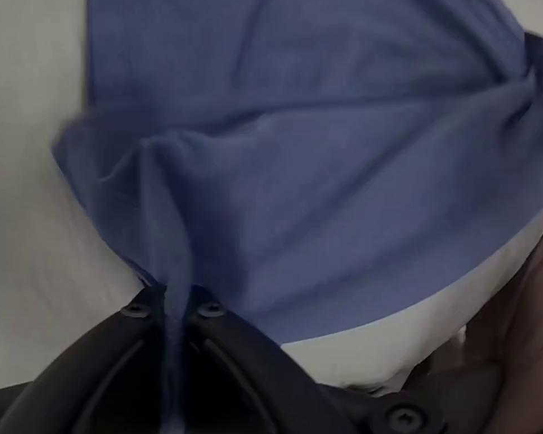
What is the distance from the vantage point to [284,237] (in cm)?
18.1

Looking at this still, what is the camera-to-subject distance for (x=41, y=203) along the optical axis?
120 mm

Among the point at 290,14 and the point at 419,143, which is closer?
the point at 290,14

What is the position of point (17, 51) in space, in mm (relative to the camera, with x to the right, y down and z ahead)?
(-140, -92, 121)

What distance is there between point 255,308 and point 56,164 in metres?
0.123

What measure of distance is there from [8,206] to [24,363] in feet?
0.251

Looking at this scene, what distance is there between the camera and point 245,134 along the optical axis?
170 mm

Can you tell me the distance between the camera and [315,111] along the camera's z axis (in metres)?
0.189

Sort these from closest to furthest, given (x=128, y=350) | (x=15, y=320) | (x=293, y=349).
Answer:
1. (x=128, y=350)
2. (x=15, y=320)
3. (x=293, y=349)

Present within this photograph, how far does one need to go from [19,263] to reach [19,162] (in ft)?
0.166

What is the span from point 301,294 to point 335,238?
3.9cm

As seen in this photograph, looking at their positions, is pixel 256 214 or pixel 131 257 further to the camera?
pixel 256 214

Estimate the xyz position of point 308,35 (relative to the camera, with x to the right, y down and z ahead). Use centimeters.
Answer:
(3.2, -12.1, 19.8)

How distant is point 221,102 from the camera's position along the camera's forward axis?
0.172 meters

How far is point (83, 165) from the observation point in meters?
0.130

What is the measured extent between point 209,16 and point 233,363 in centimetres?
19.0

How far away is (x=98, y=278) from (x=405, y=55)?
10.55 inches

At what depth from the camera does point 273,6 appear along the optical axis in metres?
0.190

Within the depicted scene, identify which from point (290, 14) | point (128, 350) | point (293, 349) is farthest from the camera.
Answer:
point (290, 14)

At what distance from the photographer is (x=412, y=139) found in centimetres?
21.8

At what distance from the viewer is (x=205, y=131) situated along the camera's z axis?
0.543 ft

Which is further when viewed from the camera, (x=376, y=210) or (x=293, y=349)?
(x=376, y=210)

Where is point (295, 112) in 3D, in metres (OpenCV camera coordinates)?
(0.016, -0.060, 0.183)
